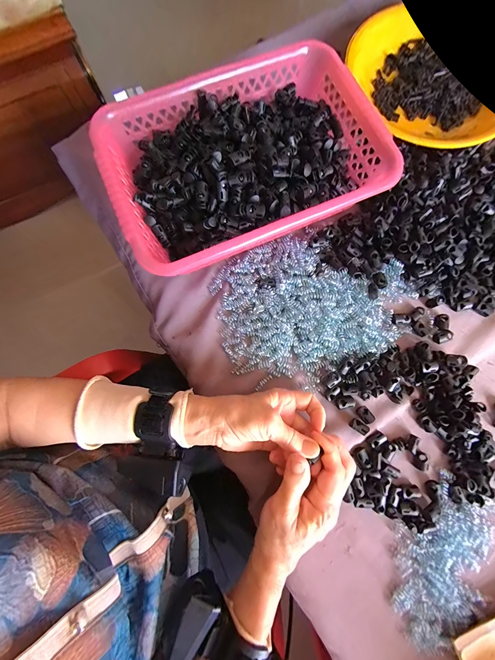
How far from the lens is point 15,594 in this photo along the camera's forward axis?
150mm

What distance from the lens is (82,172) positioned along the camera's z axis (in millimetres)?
352

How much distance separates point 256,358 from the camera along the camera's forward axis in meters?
0.303

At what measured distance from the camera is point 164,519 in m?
0.254

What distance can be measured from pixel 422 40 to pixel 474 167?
235 millimetres

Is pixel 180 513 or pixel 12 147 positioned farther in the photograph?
pixel 12 147

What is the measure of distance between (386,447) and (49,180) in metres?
1.106

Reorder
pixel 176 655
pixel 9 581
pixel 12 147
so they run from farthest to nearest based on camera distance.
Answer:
pixel 12 147 → pixel 176 655 → pixel 9 581

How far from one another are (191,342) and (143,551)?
7.88 inches

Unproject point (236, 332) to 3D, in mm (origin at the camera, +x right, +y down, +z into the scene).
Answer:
(-14, 3, 309)

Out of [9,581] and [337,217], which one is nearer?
[9,581]

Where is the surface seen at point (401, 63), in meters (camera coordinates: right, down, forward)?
(0.238, -0.412, 0.389)

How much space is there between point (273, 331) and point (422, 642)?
350 millimetres

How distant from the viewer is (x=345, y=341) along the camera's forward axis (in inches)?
11.83

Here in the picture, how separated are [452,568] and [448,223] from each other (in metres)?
0.386

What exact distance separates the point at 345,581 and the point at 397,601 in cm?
5.3

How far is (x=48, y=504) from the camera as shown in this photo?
0.680 ft

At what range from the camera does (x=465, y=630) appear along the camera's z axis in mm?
252

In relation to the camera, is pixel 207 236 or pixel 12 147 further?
pixel 12 147

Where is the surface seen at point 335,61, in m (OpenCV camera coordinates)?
(0.105, -0.319, 0.300)

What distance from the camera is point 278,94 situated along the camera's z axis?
1.070 feet

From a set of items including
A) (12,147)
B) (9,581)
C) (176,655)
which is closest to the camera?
(9,581)

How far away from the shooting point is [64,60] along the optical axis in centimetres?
57.2
